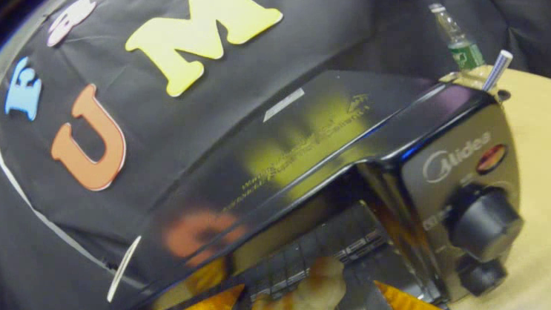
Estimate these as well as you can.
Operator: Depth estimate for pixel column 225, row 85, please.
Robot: 56.8 cm.
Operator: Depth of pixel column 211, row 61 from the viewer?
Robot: 55.2 cm.
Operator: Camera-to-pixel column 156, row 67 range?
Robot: 55.0 cm.
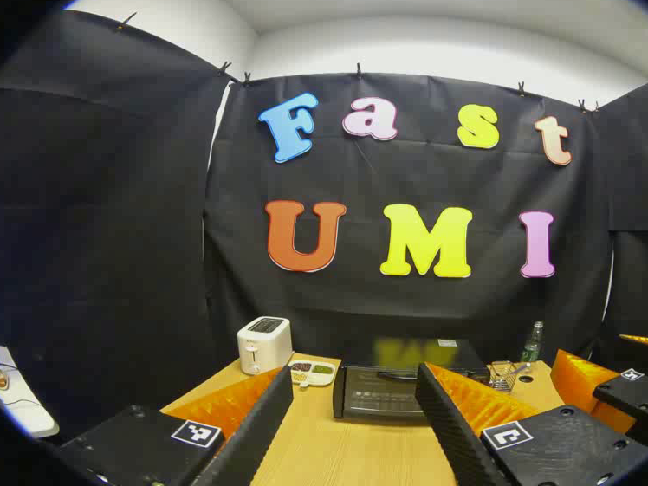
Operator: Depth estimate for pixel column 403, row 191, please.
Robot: 98.4 cm.
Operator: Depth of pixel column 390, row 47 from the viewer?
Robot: 105.0 cm.
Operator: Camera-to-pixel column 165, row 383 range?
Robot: 75.3 cm.
